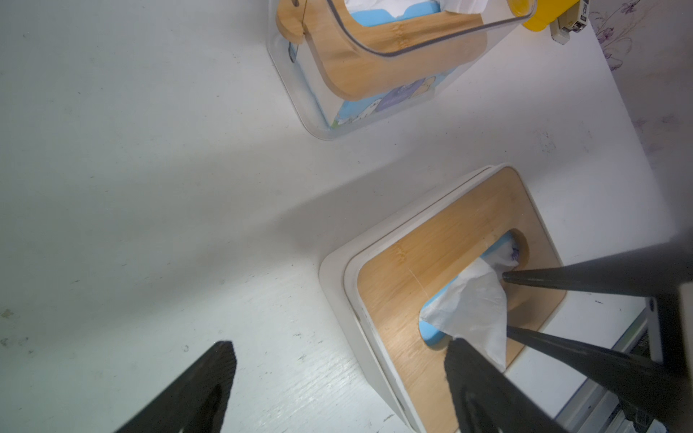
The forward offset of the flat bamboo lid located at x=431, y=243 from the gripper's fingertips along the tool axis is 2.9in.
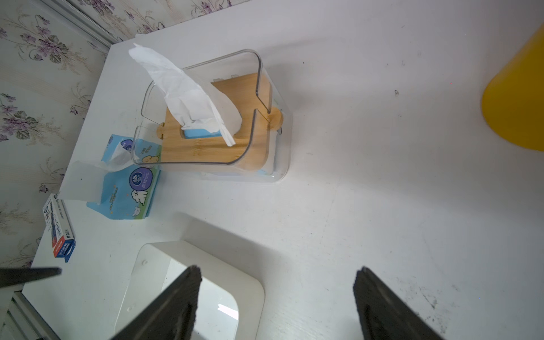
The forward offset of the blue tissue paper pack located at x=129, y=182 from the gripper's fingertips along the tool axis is 8.7in.
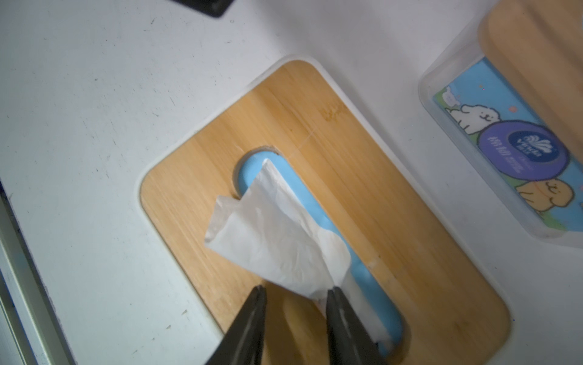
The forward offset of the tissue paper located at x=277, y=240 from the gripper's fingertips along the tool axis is 0.3in.
